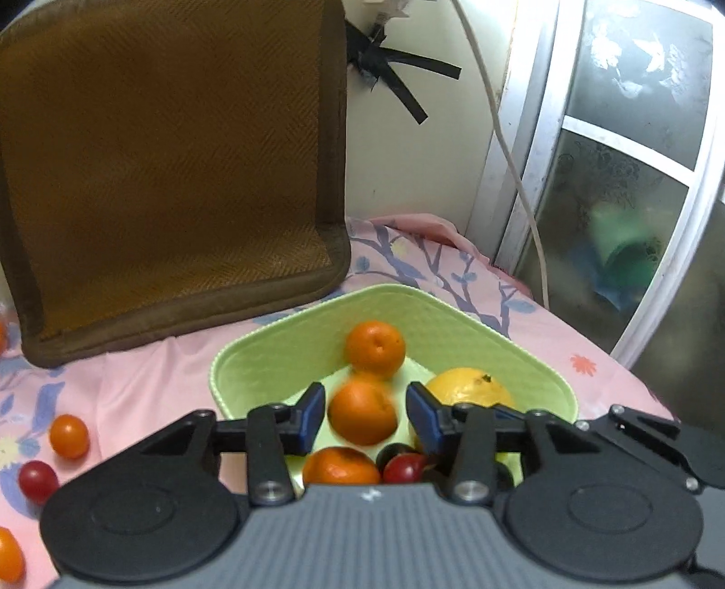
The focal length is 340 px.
1. Compute the depth of the yellow citrus at <469, 386> in camera coordinates. Report lengths in mm. Roughly is fine.
The z-distance from the camera to the yellow citrus at <469, 386> is 165 mm.
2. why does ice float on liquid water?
Ice is less dense than liquid water because its molecules are spaced further apart.
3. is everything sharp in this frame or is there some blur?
some blur near the gripper tips
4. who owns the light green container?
Can't tell who owns it from a photo.
5. How far into the scene is the blurred mandarin at <363, 411>, counting from the camera? Report lengths in mm. Roughly is fine.
The image puts the blurred mandarin at <363, 411> at a depth of 140 mm.
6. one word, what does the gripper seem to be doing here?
picking
